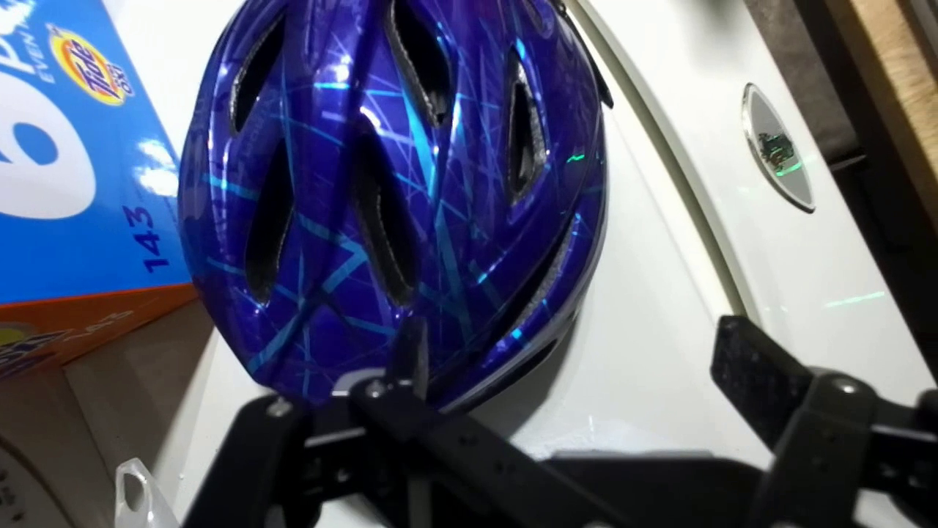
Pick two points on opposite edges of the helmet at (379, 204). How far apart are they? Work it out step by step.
Actual size: about 18.1 cm
Opposite edges: (179, 204), (605, 204)
Apparent size = 605 - 179 = 426 px
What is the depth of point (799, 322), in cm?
34.1
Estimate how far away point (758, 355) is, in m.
0.136
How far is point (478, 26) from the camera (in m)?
0.202
